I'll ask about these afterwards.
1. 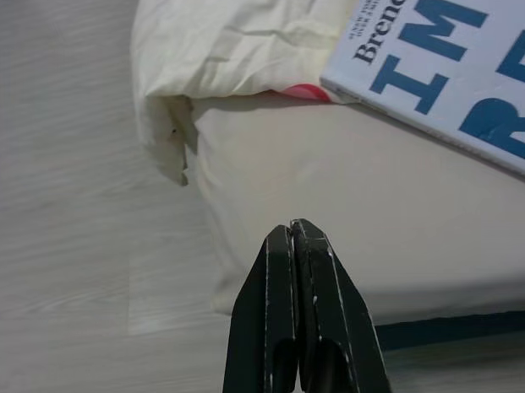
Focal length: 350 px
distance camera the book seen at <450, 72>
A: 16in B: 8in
B

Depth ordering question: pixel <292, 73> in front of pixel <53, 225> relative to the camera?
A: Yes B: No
A

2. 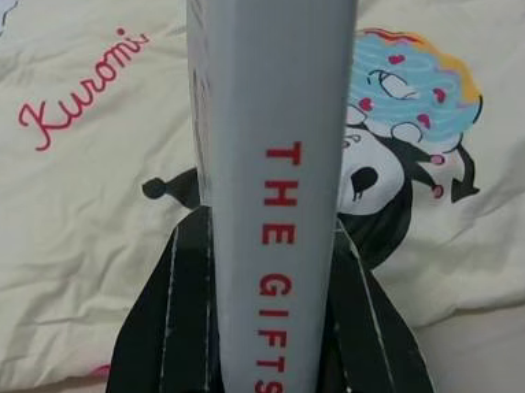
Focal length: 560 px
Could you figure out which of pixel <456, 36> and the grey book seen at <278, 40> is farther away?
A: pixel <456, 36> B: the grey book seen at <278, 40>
A

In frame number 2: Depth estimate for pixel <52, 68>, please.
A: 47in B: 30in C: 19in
C

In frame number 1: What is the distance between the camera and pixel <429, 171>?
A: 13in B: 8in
B

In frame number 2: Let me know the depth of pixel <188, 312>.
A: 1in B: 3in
B

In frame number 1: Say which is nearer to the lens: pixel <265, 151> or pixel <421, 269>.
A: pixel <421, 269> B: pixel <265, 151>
A

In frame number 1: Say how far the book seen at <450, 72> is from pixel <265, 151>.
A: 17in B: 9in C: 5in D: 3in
C

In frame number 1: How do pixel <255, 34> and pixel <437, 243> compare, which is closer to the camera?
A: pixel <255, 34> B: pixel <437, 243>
B

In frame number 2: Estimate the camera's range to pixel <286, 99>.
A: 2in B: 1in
A

